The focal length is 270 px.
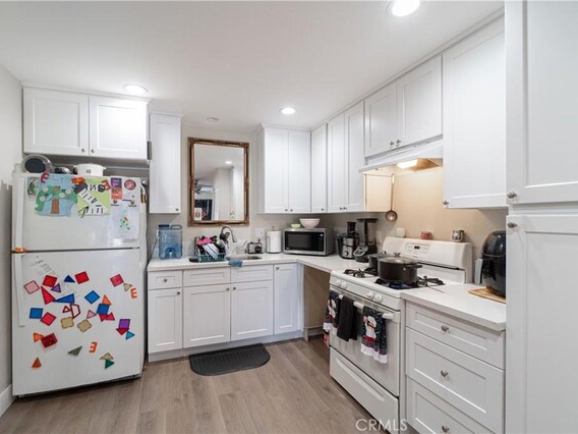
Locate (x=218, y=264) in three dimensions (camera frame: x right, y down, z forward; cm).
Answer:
(-70, 46, 265)

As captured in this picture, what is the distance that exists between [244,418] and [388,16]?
2.62m

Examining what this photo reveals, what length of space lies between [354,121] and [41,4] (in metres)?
2.29

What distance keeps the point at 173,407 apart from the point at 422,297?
1.86 m

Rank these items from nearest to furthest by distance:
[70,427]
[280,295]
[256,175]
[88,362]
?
[70,427], [88,362], [280,295], [256,175]

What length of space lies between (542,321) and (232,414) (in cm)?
185

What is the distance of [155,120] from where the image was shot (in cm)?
279

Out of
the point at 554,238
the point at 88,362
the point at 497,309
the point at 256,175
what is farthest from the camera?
the point at 256,175

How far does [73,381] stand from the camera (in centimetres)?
200

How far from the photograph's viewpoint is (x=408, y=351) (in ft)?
5.36

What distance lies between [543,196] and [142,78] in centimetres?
258

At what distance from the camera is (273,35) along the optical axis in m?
1.64

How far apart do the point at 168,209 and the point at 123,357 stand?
4.55 feet

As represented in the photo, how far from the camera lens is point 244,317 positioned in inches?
109

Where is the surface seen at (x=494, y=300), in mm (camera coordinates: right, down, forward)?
(1090, 442, 1498)

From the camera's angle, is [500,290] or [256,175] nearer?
[500,290]

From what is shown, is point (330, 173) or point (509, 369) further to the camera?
point (330, 173)

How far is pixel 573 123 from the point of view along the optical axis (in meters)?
0.99

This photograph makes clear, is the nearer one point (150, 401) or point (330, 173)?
point (150, 401)

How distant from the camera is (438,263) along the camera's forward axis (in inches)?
80.2

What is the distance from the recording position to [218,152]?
336cm

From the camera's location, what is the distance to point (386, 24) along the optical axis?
62.3 inches

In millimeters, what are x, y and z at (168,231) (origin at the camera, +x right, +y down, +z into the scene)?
(-1323, 161, 2943)
